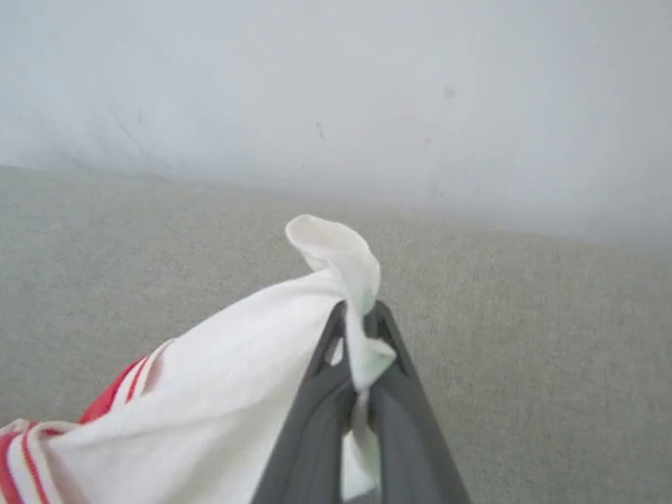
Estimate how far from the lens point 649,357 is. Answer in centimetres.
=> Depth: 19.8 centimetres.
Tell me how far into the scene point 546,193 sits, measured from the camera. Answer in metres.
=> Depth: 0.372 metres.
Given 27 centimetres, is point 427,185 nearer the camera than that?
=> no
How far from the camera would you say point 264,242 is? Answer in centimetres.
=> About 29.0 centimetres from the camera.
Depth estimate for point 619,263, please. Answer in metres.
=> It's about 0.242 metres away.
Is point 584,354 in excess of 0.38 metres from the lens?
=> no
